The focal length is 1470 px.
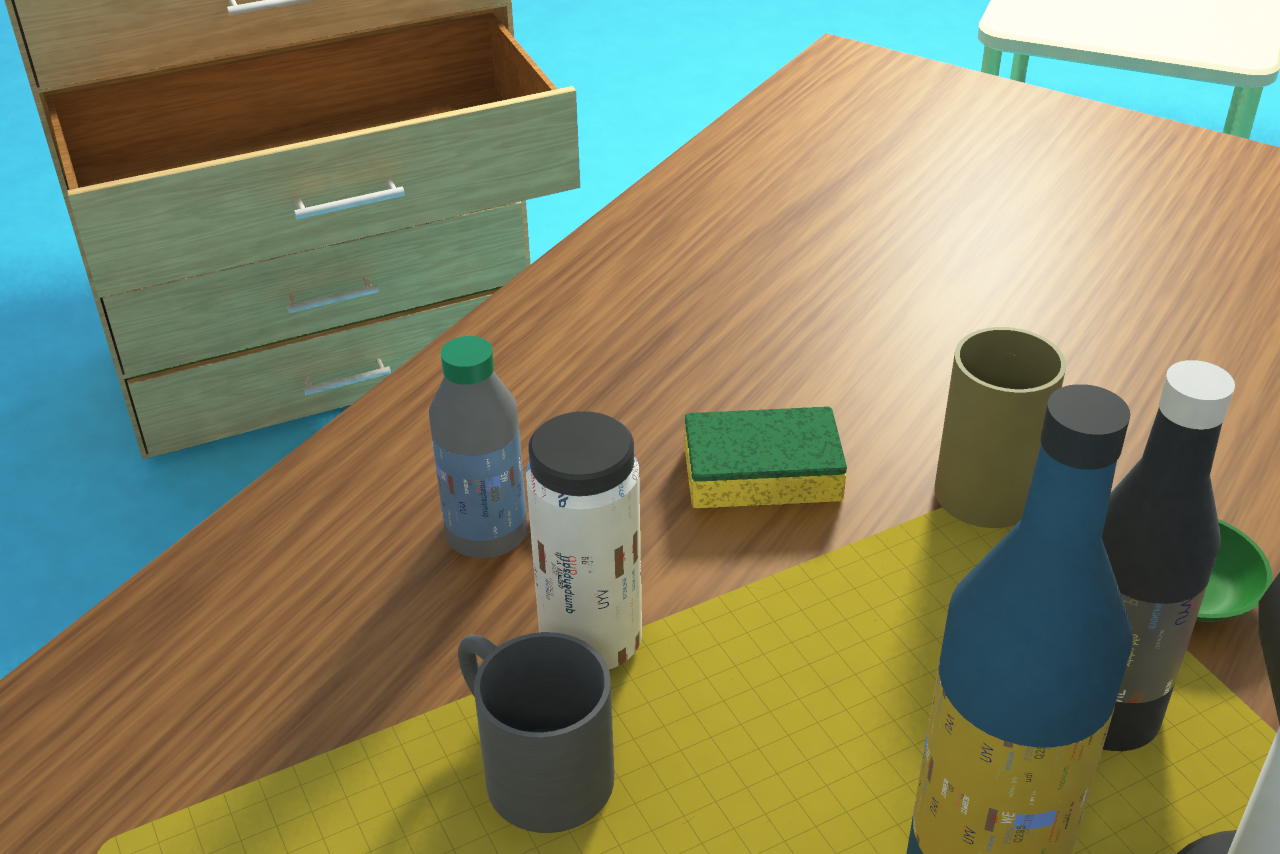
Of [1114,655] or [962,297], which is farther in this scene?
[962,297]

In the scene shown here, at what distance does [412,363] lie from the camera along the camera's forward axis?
1.08 metres

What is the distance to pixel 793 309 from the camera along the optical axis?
3.695 feet

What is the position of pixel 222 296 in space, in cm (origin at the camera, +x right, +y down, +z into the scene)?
(-58.9, -18.4, 208.0)

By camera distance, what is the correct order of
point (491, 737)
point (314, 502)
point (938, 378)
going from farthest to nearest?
point (938, 378)
point (314, 502)
point (491, 737)

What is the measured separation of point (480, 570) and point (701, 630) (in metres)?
0.14

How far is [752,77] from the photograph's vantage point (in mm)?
3144

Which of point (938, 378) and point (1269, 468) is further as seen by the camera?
point (938, 378)

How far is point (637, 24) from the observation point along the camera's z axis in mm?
3358

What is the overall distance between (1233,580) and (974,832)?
32.0 cm

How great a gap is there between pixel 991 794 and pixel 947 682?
0.180 feet

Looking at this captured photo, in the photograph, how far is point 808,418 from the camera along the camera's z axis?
3.204 ft

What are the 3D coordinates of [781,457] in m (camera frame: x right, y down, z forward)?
(0.091, 0.020, 0.946)

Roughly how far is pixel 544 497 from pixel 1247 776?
40.3 cm

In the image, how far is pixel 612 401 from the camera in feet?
3.42

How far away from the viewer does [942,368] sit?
106.6 cm

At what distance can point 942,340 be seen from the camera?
1093 millimetres
